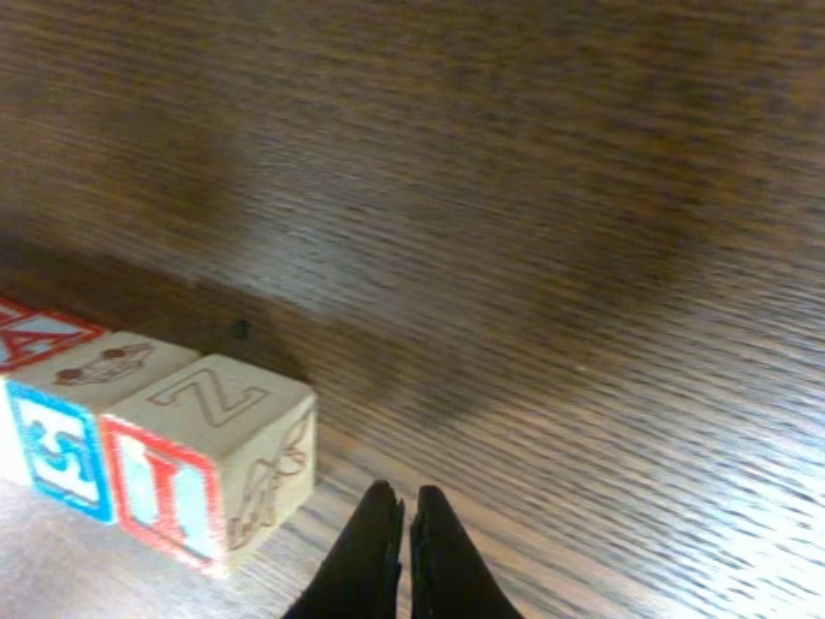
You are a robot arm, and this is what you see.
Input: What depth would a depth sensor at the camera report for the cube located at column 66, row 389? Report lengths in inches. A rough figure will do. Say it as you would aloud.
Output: five inches
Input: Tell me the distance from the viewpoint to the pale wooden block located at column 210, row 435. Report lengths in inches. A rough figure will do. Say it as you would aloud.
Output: four inches
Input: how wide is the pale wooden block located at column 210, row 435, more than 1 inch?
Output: yes
